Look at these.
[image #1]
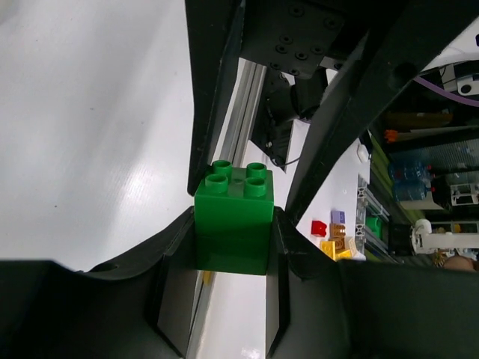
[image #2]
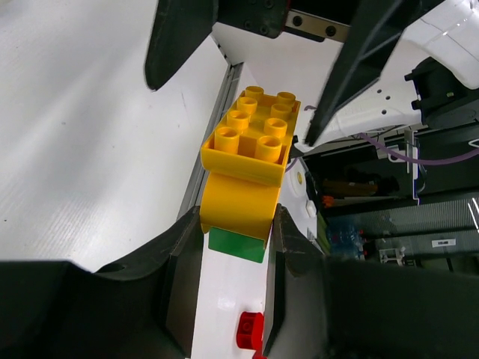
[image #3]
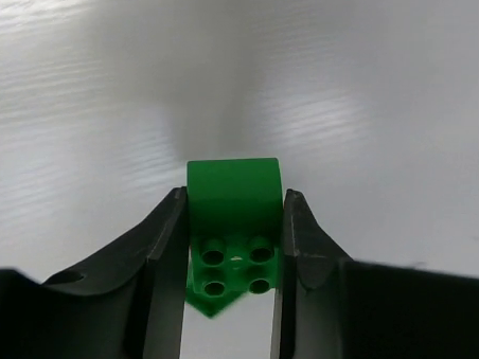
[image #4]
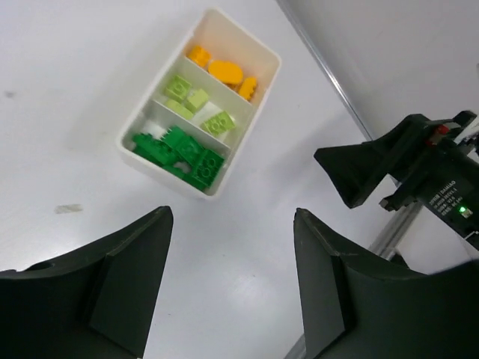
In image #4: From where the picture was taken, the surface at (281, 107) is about 0.569 meters away.
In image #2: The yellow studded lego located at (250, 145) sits 0.113 meters from the camera.
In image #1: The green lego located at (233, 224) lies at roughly 0.120 meters from the camera.
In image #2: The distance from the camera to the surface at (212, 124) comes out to 0.576 meters.
